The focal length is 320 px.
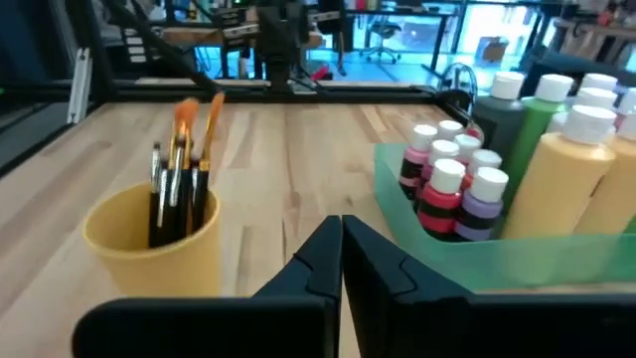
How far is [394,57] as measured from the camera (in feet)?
15.247

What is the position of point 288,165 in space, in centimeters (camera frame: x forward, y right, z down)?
(47.6, -4.0, -1.4)

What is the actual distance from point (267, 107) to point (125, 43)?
131.1cm

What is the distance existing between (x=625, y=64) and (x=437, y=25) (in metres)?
2.127

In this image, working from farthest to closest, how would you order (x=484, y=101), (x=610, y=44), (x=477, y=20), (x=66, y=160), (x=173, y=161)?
(x=477, y=20), (x=610, y=44), (x=66, y=160), (x=484, y=101), (x=173, y=161)

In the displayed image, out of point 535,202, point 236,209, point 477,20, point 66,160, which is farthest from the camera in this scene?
point 477,20

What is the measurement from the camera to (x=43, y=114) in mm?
596

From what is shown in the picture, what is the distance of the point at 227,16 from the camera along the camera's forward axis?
454mm

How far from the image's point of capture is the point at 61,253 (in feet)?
1.012

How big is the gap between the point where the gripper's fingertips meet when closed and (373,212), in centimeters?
28.4

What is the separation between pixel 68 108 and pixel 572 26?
4.028 m

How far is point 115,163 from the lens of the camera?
0.458m

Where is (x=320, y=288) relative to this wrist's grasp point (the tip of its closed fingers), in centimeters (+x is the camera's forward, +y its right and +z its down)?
(-4.9, -1.0, 0.3)

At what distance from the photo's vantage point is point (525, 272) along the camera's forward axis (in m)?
0.277

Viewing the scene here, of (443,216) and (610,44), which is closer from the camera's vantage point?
(443,216)

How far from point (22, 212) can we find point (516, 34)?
5375mm

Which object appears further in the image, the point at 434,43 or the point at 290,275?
the point at 434,43

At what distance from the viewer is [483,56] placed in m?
4.483

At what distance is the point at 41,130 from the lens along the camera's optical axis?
0.536 metres

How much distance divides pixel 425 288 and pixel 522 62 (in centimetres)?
471.1

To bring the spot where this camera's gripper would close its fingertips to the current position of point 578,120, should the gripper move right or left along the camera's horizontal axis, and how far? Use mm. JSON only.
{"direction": "right", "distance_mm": 183}

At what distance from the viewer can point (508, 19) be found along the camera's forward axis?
4272mm

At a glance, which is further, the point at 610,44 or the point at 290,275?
the point at 610,44

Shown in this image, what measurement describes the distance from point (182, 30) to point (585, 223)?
66.73 inches

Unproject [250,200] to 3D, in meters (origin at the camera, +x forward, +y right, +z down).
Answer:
(0.398, -0.080, 0.031)

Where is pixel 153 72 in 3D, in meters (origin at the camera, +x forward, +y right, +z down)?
(1.611, -0.819, -0.519)

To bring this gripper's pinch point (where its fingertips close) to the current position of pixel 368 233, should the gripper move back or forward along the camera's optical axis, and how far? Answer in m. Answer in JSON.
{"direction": "back", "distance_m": 0.020}
